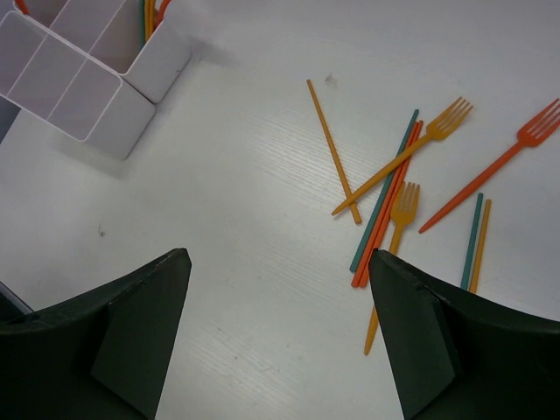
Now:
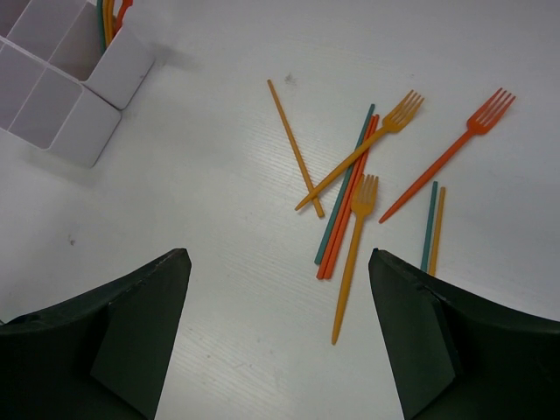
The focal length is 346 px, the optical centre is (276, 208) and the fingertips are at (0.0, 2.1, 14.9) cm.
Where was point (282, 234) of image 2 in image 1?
[316, 238]
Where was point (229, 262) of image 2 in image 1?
[260, 263]
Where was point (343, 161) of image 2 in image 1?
[383, 167]
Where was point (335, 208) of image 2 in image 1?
[373, 215]
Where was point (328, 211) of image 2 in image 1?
[366, 218]
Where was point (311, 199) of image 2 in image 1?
[348, 204]
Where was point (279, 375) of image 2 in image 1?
[307, 382]
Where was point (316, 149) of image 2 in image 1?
[355, 153]
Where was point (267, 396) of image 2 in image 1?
[293, 403]
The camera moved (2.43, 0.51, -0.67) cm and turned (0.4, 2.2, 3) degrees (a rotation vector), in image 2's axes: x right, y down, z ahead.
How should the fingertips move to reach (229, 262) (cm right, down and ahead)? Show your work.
Same point in image 1: (260, 263)
Lens distortion: small
Corrected for the turn = (260, 263) rotated by (-0.4, -2.2, -3) degrees = (250, 267)
Disparity in x = 250 - 229 = 21 px
Pixels from centre = 250 - 276 = -26 px
Depth = (focal length · move right - pixels from centre · move ahead) / disparity = (346 · 2.43 - (-26) · (-0.67)) / 21 = (840.78 - 17.42) / 21 = 823.36 / 21 = 39.2 cm
Right of the camera = (x - centre x) · depth / focal length = (229 - 276) · 39.2 / 346 = -5.3 cm
Down from the camera = (y - centre y) · depth / focal length = (262 - 208) · 39.2 / 346 = 6.1 cm
Offset = (right, down, depth) - fingertips = (-5.3, 6.1, 39.2) - (0.0, 2.1, 14.9) = (-5.3, 4.0, 24.3) cm
If I closed now, would that point be between the fingertips? no
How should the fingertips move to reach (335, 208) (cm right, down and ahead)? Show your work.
Same point in image 1: (373, 215)
Lens distortion: small
Corrected for the turn = (373, 215) rotated by (-0.4, -2.2, -3) degrees = (359, 213)
Disparity in x = 359 - 335 = 24 px
Pixels from centre = 359 - 276 = 83 px
Depth = (focal length · move right - pixels from centre · move ahead) / disparity = (346 · 2.43 - 83 · (-0.67)) / 24 = (840.78 - (-55.61)) / 24 = 896.39 / 24 = 37.3 cm
Right of the camera = (x - centre x) · depth / focal length = (335 - 276) · 37.3 / 346 = 6.4 cm
Down from the camera = (y - centre y) · depth / focal length = (208 - 208) · 37.3 / 346 = 0.0 cm
Offset = (right, down, depth) - fingertips = (6.4, 0.0, 37.3) - (0.0, 2.1, 14.9) = (6.4, -2.1, 22.4) cm
If I closed now, would that point be between the fingertips? no
